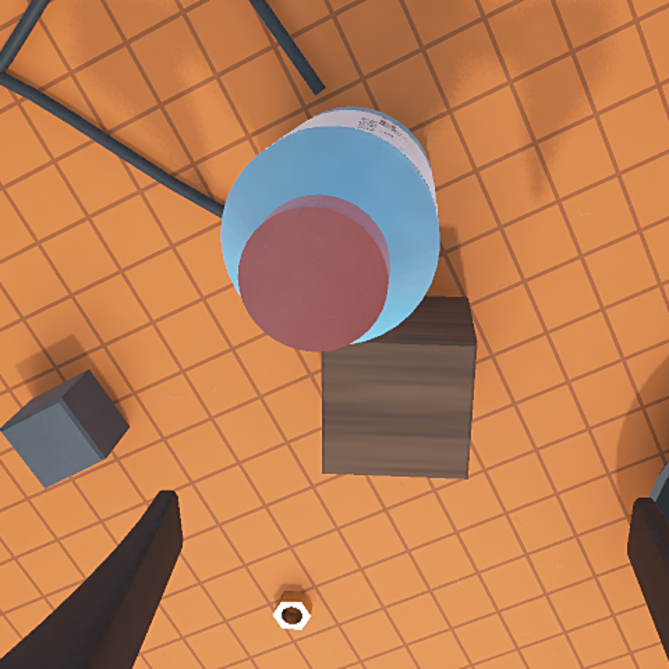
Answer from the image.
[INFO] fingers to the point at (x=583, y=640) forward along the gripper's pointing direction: 101 mm
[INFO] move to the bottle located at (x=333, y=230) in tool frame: 14 mm left; 64 mm up; 5 mm forward
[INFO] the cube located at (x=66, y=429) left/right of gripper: Left
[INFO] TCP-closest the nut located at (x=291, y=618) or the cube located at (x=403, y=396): The cube
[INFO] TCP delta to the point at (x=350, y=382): 16 mm left; 3 mm up; 63 mm forward
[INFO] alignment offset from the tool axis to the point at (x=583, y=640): 72 mm right; 131 mm down
